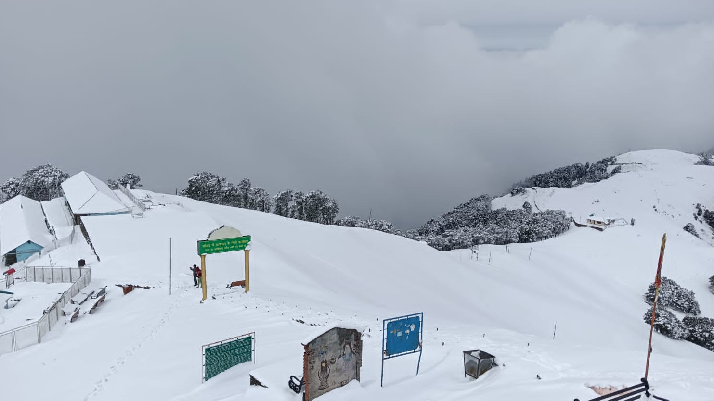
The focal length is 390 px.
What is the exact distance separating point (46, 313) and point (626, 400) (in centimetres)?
1910

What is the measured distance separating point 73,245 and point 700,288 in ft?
260

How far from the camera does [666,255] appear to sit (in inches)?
2699

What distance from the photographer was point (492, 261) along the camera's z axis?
55.7 m

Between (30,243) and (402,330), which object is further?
(30,243)

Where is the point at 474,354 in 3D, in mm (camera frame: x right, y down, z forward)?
(3080, 4031, 10288)

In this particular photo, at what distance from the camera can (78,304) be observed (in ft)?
57.4

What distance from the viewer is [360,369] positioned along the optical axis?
387 inches

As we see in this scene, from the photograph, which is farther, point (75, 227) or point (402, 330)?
point (75, 227)

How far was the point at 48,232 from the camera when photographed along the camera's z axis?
132 feet

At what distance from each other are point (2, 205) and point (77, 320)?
165 feet

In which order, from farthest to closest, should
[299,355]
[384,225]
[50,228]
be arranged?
[384,225] > [50,228] > [299,355]

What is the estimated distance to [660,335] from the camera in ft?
142

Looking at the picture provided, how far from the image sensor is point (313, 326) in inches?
586

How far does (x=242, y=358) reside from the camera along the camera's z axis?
11161mm

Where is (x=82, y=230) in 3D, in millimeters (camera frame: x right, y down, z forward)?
(-26833, 2884, 37573)

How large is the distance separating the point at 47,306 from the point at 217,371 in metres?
12.4

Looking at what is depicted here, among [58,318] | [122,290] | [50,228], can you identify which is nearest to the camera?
[58,318]

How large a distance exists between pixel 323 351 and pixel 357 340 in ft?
2.94

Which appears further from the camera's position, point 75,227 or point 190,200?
point 190,200

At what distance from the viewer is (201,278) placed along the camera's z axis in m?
20.8

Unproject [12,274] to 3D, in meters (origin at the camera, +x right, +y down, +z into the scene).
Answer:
(-19.41, 4.19, 21.65)

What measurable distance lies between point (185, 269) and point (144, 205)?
26400 millimetres
